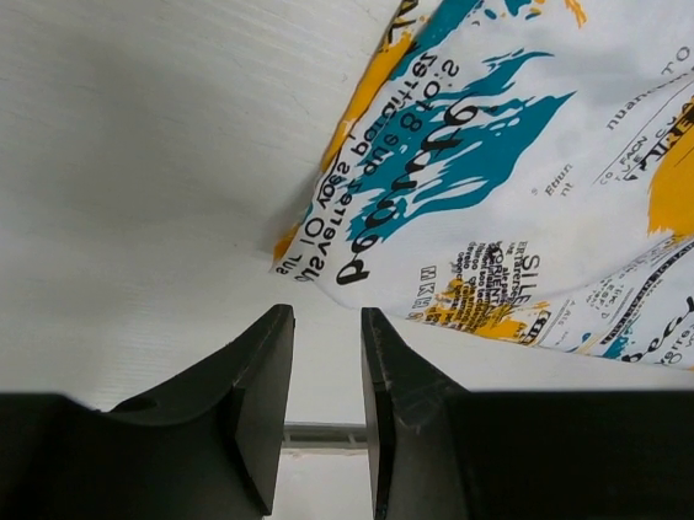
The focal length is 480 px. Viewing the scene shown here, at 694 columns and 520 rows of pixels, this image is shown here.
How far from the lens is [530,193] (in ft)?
0.721

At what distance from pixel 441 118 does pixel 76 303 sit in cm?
16.5

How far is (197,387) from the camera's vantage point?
0.083m

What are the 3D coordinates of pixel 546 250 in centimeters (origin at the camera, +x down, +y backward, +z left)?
(-0.5, -25.1, -10.4)

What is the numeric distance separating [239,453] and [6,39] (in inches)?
5.10

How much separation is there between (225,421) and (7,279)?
6.24 inches

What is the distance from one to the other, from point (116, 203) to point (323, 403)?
185 millimetres

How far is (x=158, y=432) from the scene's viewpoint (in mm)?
45

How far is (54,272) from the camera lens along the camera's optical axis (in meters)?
0.185

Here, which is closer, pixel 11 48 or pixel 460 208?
pixel 11 48

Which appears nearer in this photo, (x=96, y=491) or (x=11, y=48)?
(x=96, y=491)

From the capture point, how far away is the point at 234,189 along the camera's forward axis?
18.1 cm

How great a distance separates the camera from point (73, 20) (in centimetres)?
13.0

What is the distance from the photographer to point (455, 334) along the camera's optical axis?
0.287 m

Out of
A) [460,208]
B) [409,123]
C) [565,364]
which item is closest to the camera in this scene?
[409,123]

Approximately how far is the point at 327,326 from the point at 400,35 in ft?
0.480

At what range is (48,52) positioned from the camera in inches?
5.27

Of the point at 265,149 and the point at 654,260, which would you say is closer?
the point at 265,149

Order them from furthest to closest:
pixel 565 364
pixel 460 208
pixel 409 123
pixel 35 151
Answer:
pixel 565 364 > pixel 460 208 > pixel 409 123 > pixel 35 151

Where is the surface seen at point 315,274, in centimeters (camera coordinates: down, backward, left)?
(0.7, -22.1, 1.4)

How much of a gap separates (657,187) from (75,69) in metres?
0.254

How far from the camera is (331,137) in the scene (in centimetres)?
17.5

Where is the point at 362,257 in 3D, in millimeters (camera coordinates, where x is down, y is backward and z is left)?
(-1, -220, -7)
